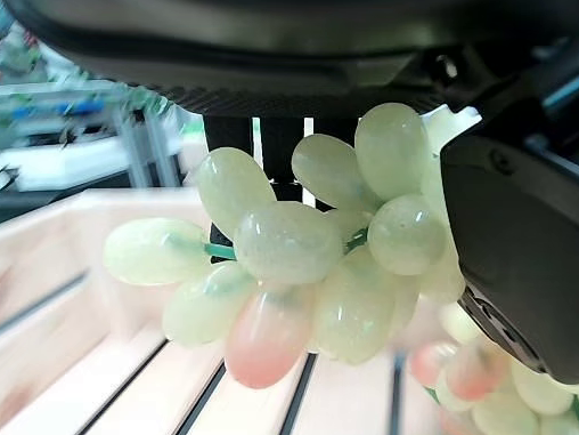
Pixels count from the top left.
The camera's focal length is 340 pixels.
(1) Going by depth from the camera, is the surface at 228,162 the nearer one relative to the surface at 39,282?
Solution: yes
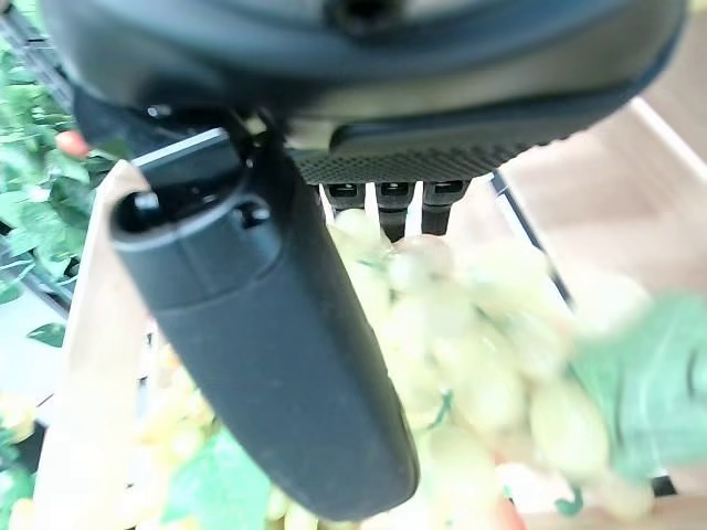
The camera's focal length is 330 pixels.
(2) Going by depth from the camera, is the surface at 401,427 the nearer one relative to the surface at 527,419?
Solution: yes
